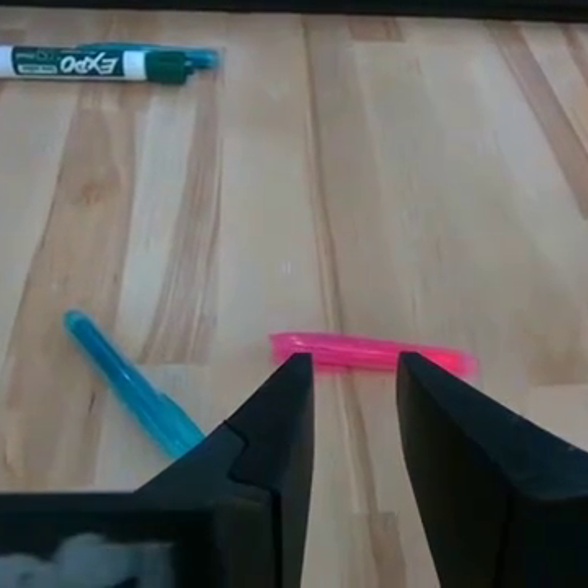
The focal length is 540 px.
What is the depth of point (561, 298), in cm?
25.7
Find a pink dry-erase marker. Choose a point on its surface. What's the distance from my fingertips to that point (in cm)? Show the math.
Where the fingertips would meet: at (365, 380), depth: about 10.9 cm
Pink dry-erase marker: at (340, 350), depth: about 22.3 cm
Ahead = object depth - fingertip depth = 22.3 - 10.9 = 11.4 cm
Right of the fingertips: about 0.0 cm
Down from the fingertips: about 0.7 cm
Straight-line distance = sqrt(ahead^2 + right^2 + down^2) = sqrt(11.4^2 + 0.0^2 + 0.7^2) = 11.4 cm
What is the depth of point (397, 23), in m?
0.389
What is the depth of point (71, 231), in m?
0.258
